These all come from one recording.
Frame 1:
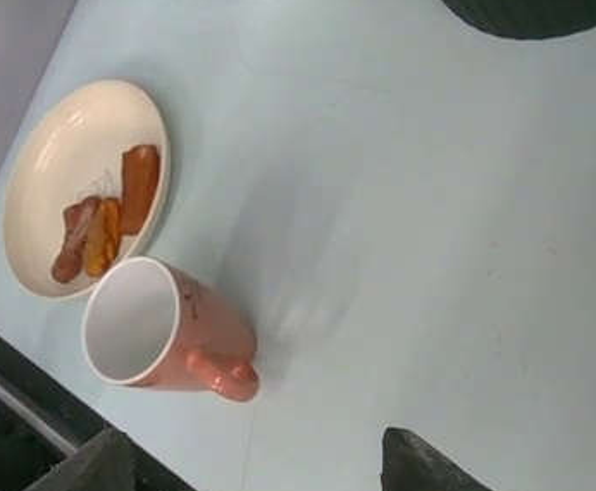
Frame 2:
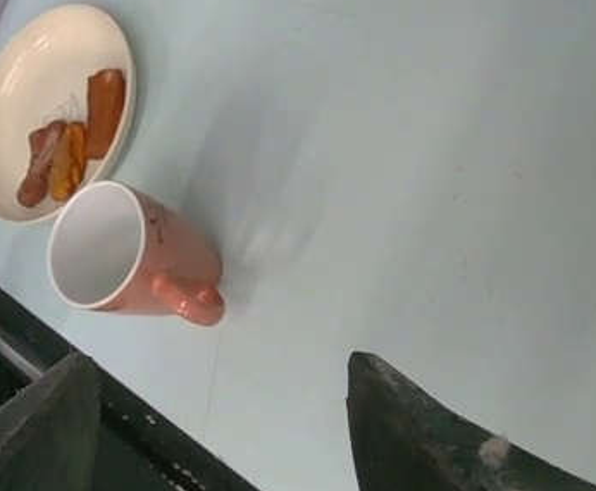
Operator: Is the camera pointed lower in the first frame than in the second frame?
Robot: no
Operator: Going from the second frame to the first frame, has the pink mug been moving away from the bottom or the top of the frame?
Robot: the top
